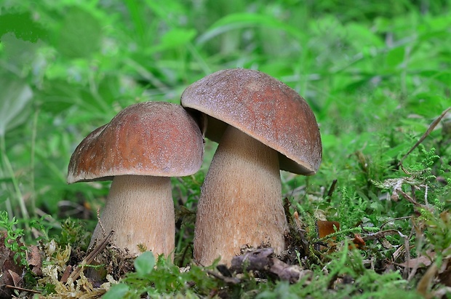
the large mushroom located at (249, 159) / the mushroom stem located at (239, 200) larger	the large mushroom
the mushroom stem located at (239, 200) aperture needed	6cm
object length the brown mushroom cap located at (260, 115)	10cm
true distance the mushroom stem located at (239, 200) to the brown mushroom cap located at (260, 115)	8cm
